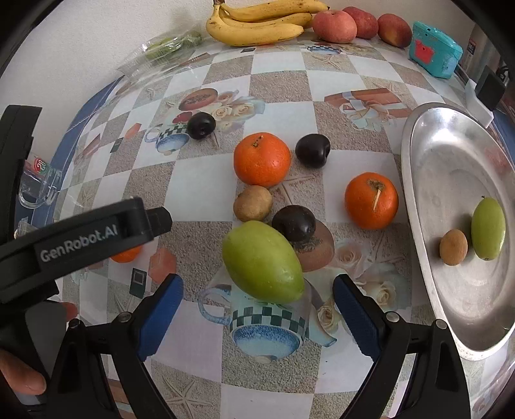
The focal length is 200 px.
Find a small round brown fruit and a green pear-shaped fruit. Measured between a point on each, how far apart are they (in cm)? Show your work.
Small round brown fruit: at (253, 204), depth ≈ 12.1 cm
Green pear-shaped fruit: at (261, 262), depth ≈ 9.4 cm
Difference in the image plane ≈ 3.1 cm
Depth difference = 12.1 - 9.4 = 2.7 cm
Straight-line distance = √(difference in the image plane² + depth difference²) = √(3.1² + 2.7²) = 4.1 cm
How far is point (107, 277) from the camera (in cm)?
15.1
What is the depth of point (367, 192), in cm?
9.8
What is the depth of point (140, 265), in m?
0.146
